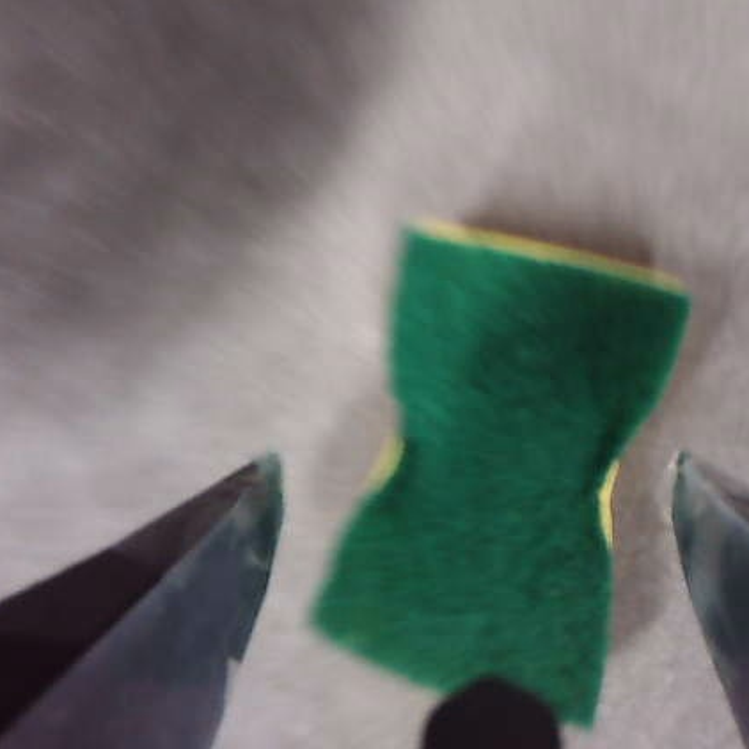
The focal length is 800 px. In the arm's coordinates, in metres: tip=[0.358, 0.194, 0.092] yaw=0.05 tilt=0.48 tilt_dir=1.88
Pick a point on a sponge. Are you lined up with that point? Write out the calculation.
Sponge: pixel (510, 492)
Where the gripper would land: (503, 455)
Gap right in the picture ≈ 0.002 m
Gap up in the picture ≈ -0.008 m
Picture right, in the arm's axes = (cos(yaw), sin(yaw)) = (cos(0.05), sin(0.05)) = (0.999, 0.050)
Picture up, in the arm's axes = (-sin(yaw), cos(yaw)) = (-0.050, 0.999)
Move = gap right · picture right + gap up · picture up = 0.002 · (0.999, 0.050) + (-0.008) · (-0.050, 0.999) = (0.002, -0.008) m
Goal = tip + move = (0.358, 0.194) + (0.002, -0.008) = (0.360, 0.186) m
Length of the move = √(0.002² + (-0.008)²) = 0.008 m
Lined up (within 0.02 m)? 0.008 < 0.02, so yes
